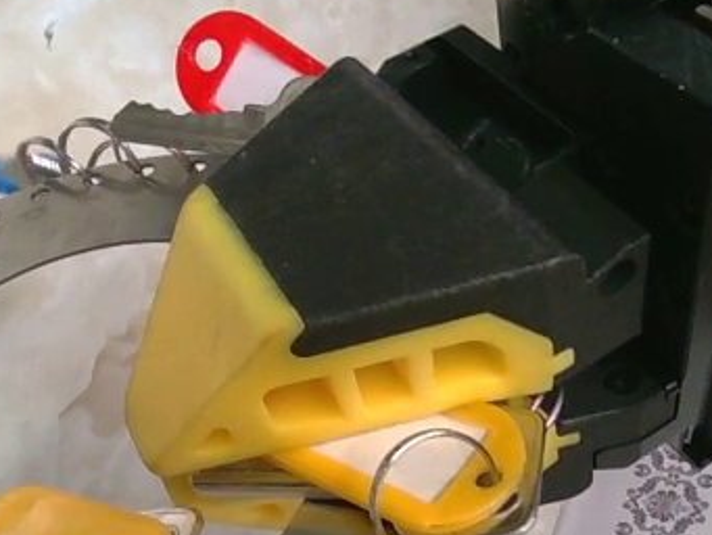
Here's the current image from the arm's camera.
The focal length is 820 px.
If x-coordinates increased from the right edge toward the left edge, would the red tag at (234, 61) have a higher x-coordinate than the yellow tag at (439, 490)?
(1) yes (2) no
1
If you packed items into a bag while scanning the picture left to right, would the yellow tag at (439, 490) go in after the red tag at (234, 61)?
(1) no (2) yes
2
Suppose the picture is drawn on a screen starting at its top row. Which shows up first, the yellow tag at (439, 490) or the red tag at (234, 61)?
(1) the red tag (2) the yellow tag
1
